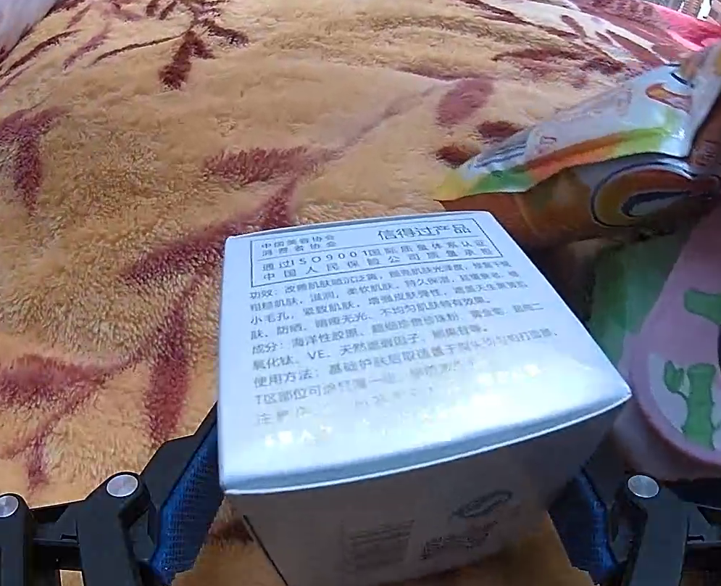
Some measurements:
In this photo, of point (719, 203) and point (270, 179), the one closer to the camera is point (719, 203).
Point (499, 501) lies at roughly 71 millimeters from the camera.
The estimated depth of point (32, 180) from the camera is 167 millimeters.
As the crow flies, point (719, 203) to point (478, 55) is 211 millimeters.
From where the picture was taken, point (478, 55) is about 248 millimeters away.
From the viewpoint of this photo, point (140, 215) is 157 millimeters away.
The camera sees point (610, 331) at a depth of 101 millimeters.
